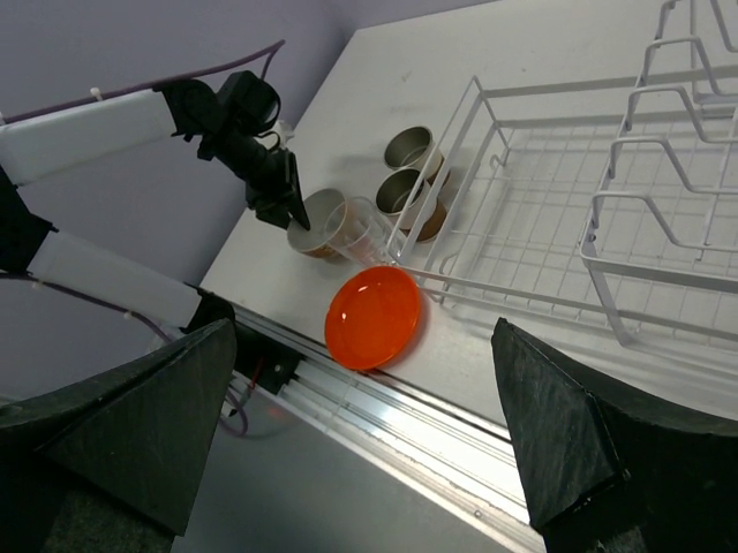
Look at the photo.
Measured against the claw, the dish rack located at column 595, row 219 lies right.
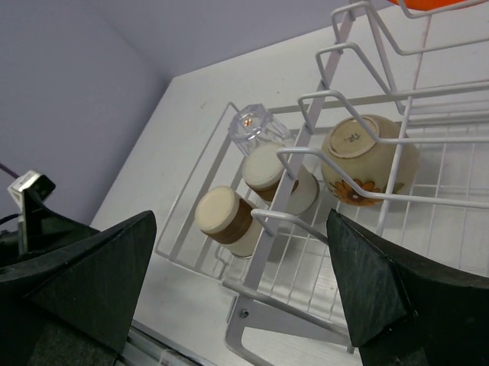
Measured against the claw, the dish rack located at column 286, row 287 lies right.
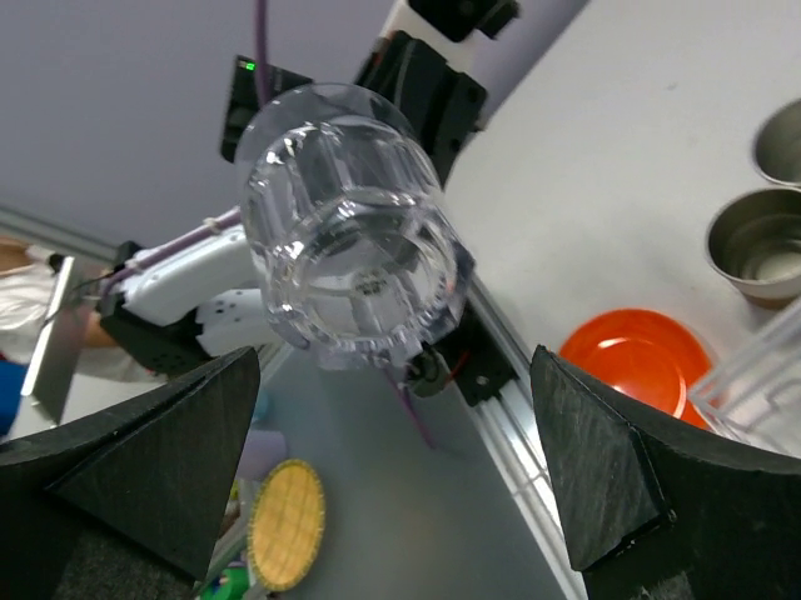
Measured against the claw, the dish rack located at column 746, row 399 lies right.
